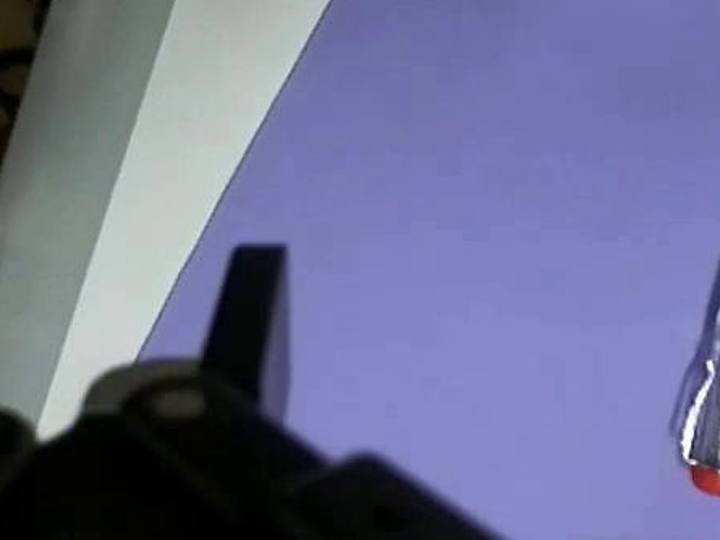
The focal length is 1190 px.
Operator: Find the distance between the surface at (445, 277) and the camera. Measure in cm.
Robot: Around 35.5 cm.
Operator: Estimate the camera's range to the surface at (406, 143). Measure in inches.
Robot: Around 13.5 in.
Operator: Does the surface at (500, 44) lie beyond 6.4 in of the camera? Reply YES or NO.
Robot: YES
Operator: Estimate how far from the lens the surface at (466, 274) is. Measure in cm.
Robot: Somewhere near 35.5 cm.
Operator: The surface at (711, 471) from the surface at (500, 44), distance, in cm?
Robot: They're about 14.3 cm apart.
